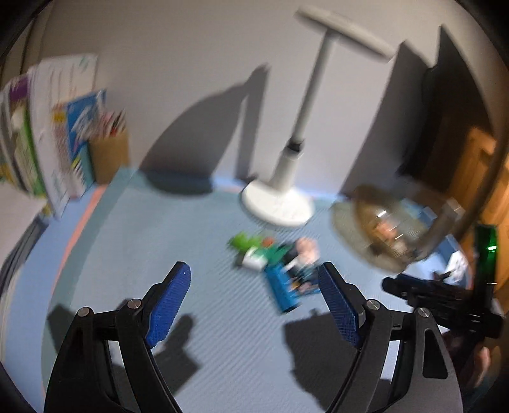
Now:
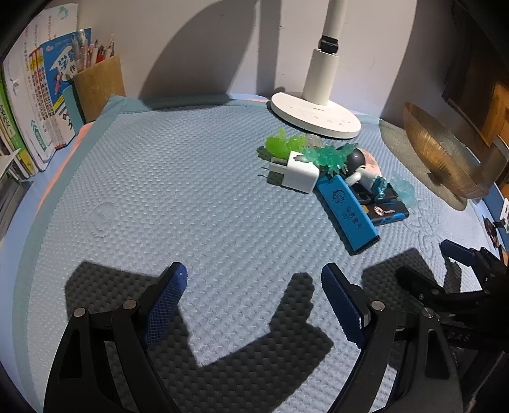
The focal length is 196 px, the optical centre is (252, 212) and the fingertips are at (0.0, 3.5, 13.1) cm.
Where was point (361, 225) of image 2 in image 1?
[286, 297]
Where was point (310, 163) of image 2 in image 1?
[260, 258]
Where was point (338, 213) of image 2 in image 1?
[275, 288]
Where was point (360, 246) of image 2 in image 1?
[284, 310]
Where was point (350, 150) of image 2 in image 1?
[290, 247]
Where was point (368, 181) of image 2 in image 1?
[301, 266]
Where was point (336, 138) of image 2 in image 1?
[288, 226]
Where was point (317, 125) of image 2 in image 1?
[275, 217]
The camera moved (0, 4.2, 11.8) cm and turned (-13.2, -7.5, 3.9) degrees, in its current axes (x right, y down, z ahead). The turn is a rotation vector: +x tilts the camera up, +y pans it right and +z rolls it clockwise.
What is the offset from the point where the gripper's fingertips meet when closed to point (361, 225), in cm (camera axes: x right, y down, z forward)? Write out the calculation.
Same point in image 1: (286, 297)
Lens distortion: too large to triangulate
Depth by eye ≈ 13.7 cm
Right of the camera ≈ 8.6 cm
Down from the camera ≈ 1.0 cm
Offset = (right, down, depth) − fingertips = (8.6, 1.0, 13.7) − (0.0, 3.5, 13.1) = (8.6, -2.5, 0.6) cm
Would closing now pinch that exact spot? no
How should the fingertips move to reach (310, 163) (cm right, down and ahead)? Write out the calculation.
Same point in image 1: (260, 258)
Lens distortion: too large to triangulate
Depth by eye ≈ 16.1 cm
Right of the camera ≈ 5.1 cm
Down from the camera ≈ -4.2 cm
Offset = (right, down, depth) − fingertips = (5.1, -4.2, 16.1) − (0.0, 3.5, 13.1) = (5.1, -7.7, 3.0) cm
Would closing now pinch that exact spot? no
